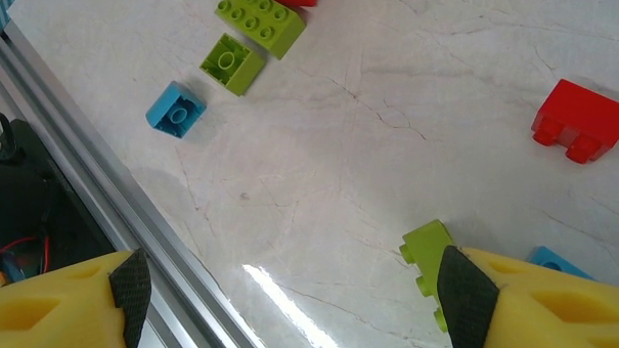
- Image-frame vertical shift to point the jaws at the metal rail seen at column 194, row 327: Down
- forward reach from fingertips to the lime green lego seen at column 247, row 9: 22.8 centimetres
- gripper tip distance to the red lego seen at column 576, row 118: 15.7 centimetres
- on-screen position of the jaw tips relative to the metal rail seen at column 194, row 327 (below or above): Above
